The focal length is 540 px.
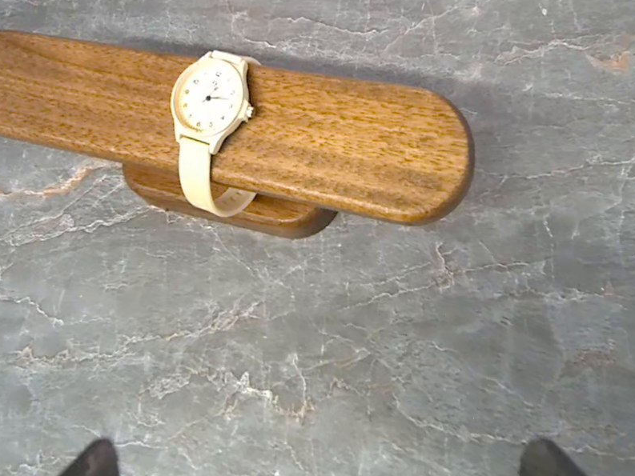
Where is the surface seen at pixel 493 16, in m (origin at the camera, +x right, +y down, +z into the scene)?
(0.104, -0.122, 0.305)

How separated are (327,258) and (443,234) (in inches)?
2.33

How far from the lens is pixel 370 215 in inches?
7.97

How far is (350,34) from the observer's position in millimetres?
321

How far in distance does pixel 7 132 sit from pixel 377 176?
0.18 meters

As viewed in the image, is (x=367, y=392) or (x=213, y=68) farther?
(x=367, y=392)

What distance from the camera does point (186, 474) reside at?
0.854ft

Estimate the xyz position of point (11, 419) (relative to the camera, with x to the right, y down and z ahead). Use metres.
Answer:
(-0.156, 0.084, 0.285)

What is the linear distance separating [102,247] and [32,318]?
1.97 inches

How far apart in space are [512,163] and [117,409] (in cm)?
22.9

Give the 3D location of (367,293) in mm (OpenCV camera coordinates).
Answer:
(24, 24, 269)

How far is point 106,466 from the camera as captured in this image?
3.77 inches

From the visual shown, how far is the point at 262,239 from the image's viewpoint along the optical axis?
28.9 cm

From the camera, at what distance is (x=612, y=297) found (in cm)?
24.7

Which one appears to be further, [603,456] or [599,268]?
[599,268]

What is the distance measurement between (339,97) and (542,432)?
155 millimetres

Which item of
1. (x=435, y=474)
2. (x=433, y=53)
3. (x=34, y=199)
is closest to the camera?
(x=435, y=474)

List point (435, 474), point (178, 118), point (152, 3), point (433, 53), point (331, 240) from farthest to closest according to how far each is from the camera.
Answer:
point (152, 3)
point (433, 53)
point (331, 240)
point (435, 474)
point (178, 118)

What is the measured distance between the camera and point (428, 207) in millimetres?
193

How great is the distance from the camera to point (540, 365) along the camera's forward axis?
245mm

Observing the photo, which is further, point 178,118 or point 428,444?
point 428,444

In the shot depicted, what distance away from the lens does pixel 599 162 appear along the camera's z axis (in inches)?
10.47

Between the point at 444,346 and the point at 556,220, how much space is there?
0.259 feet
